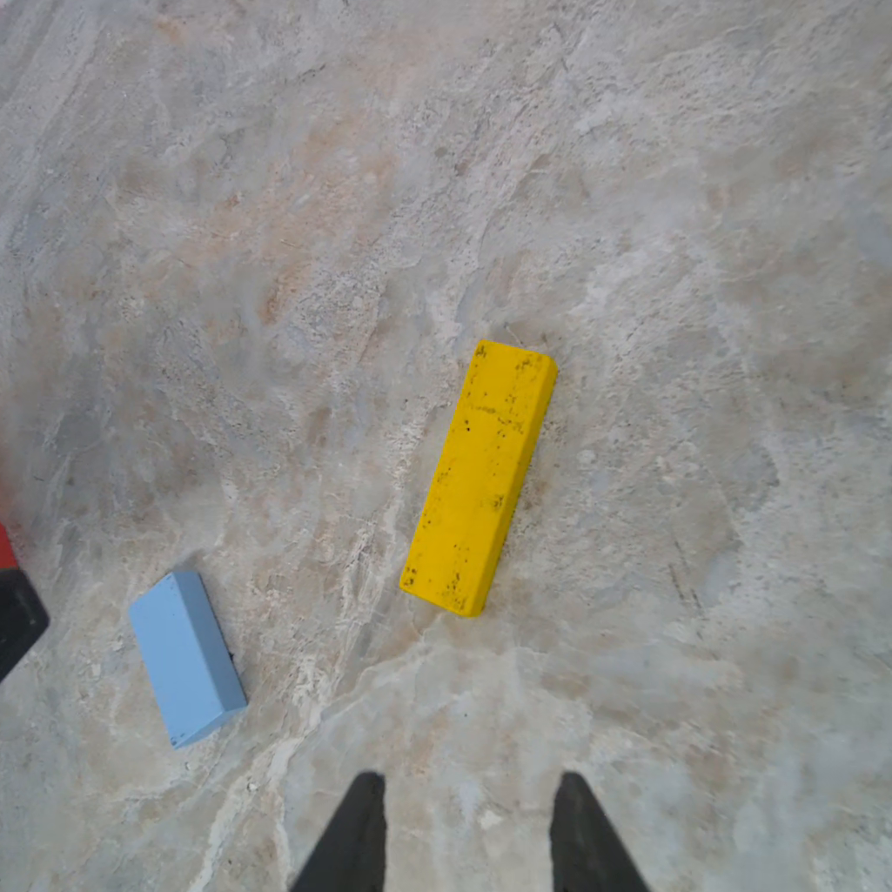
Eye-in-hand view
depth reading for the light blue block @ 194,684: 23.4 centimetres
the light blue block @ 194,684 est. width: 3.3 centimetres
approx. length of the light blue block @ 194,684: 6.2 centimetres
